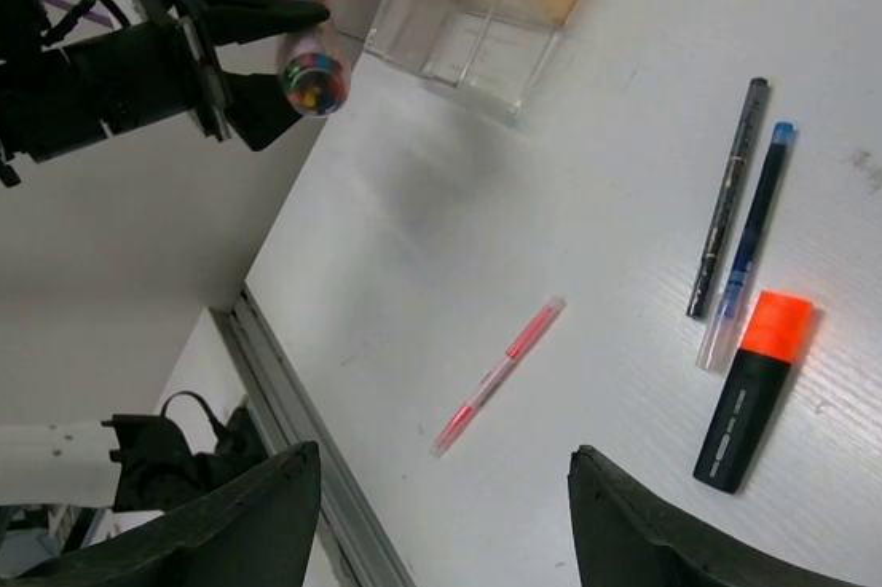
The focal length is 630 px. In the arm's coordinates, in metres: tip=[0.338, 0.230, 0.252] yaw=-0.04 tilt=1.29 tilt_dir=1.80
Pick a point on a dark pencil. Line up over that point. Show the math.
Dark pencil: pixel (752, 110)
Spot straight below the gripper: (771, 522)
Gap right in the image: about 0.026 m, ignoring height (the point only appears left of the landing spot because of the viewpoint)
Gap up in the image: about 0.227 m
Image right, in the arm's axes = (cos(yaw), sin(yaw)) = (cos(-0.04), sin(-0.04)) = (0.999, -0.040)
Image up, in the arm's axes = (-sin(yaw), cos(yaw)) = (0.040, 0.999)
Move = gap right * image right + gap up * image up = 0.026 * (0.999, -0.040) + 0.227 * (0.040, 0.999) = (0.035, 0.226) m
Goal = tip + move = (0.338, 0.230) + (0.035, 0.226) = (0.373, 0.456) m
Length of the move = sqrt(0.035^2 + 0.226^2) = 0.229 m
Lined up to begin with (within 0.02 m)? 0.229 >= 0.02, so no
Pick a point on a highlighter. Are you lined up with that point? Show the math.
Highlighter: pixel (780, 321)
Spot straight below the gripper: (771, 522)
Gap right in the image: about 0.023 m
Gap up in the image: about 0.097 m
Image right, in the arm's axes = (cos(yaw), sin(yaw)) = (cos(-0.04), sin(-0.04)) = (0.999, -0.040)
Image up, in the arm's axes = (-sin(yaw), cos(yaw)) = (0.040, 0.999)
Move = gap right * image right + gap up * image up = 0.023 * (0.999, -0.040) + 0.097 * (0.040, 0.999) = (0.027, 0.096) m
Goal = tip + move = (0.338, 0.230) + (0.027, 0.096) = (0.365, 0.326) m
Length of the move = sqrt(0.027^2 + 0.096^2) = 0.100 m
Lined up (within 0.02 m)? 0.100 >= 0.02, so no
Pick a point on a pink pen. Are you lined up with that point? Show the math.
Pink pen: pixel (543, 321)
Spot straight below the gripper: (771, 522)
Gap right in the image: about -0.131 m
Gap up in the image: about 0.144 m
Image right, in the arm's axes = (cos(yaw), sin(yaw)) = (cos(-0.04), sin(-0.04)) = (0.999, -0.040)
Image up, in the arm's axes = (-sin(yaw), cos(yaw)) = (0.040, 0.999)
Move = gap right * image right + gap up * image up = -0.131 * (0.999, -0.040) + 0.144 * (0.040, 0.999) = (-0.125, 0.149) m
Goal = tip + move = (0.338, 0.230) + (-0.125, 0.149) = (0.213, 0.379) m
Length of the move = sqrt((-0.125)^2 + 0.149^2) = 0.194 m
Lined up (within 0.02 m)? 0.194 >= 0.02, so no
